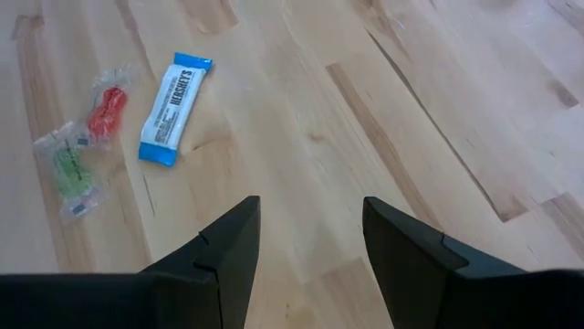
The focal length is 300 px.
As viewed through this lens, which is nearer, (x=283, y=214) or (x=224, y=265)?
(x=224, y=265)

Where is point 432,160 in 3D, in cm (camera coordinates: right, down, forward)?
(9.5, -0.1, 19.8)

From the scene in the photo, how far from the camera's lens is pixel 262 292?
0.632ft

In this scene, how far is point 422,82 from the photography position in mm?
215

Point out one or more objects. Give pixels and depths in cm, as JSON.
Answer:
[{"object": "blue packet", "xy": [173, 108], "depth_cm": 23.3}]

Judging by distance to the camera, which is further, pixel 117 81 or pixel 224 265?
pixel 117 81

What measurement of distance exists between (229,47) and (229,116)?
65 millimetres

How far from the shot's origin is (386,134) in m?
0.209

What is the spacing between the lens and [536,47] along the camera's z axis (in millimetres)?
208

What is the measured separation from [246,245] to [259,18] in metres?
0.229

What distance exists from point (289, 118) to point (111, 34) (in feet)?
0.654

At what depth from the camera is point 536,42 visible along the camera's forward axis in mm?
209

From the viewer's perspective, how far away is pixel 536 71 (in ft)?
0.668

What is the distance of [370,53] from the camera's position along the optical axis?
0.751ft

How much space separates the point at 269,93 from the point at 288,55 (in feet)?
0.120

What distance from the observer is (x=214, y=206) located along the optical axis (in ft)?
0.705

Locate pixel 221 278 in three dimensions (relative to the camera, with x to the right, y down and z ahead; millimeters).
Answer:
(-14, 23, 60)

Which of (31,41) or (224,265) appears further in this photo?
(31,41)
